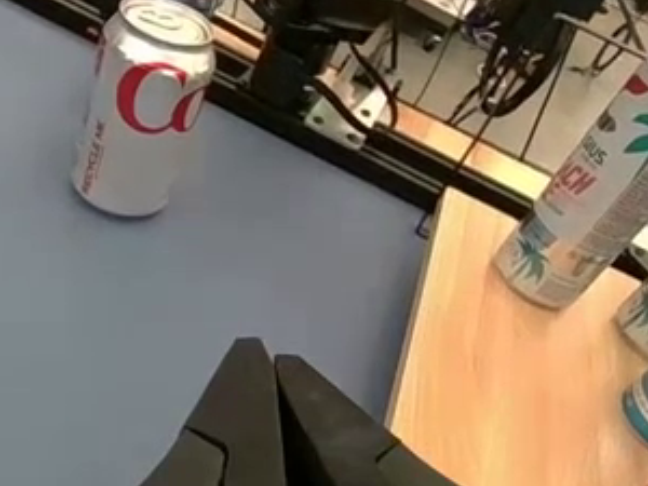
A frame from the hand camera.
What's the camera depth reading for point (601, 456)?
15.2 inches

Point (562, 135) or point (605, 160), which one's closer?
point (605, 160)

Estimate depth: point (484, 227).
20.2 inches

